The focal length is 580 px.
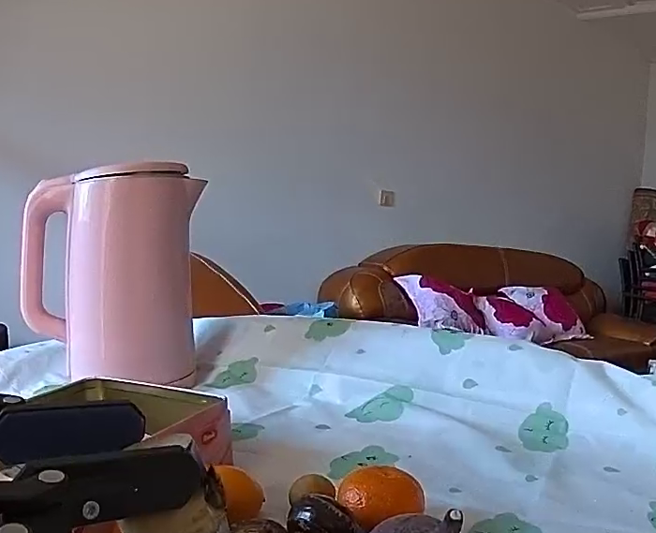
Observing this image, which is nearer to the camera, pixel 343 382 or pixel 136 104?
pixel 343 382

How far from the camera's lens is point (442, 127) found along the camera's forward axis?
11.060 feet

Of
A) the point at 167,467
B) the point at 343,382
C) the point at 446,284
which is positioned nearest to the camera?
the point at 167,467

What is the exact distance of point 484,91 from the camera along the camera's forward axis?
349.7cm

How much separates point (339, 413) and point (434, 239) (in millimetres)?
2968

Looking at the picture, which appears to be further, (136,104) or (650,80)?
(650,80)

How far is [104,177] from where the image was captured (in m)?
0.525

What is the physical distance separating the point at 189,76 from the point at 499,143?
6.522 ft

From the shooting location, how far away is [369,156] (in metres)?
3.147

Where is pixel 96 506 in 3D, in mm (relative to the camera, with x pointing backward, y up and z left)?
(-129, -55, 61)

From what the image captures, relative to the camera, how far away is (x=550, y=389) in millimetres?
470

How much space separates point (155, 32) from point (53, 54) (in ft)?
1.587

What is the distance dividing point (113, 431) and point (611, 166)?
4.657 meters

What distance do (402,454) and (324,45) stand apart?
9.509ft

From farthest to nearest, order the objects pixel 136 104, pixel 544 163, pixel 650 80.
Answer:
pixel 650 80 > pixel 544 163 > pixel 136 104

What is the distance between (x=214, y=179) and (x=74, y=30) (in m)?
1.051

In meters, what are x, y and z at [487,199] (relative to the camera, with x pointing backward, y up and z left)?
(-3.568, 0.454, -0.983)

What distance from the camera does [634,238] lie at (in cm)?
396.9

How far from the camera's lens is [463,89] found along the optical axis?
11.208 ft

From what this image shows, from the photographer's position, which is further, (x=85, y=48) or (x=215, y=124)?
(x=215, y=124)

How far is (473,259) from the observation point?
3.225 meters

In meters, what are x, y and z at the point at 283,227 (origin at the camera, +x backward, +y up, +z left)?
(-2.939, 0.205, 0.228)

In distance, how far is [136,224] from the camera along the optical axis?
53.3cm
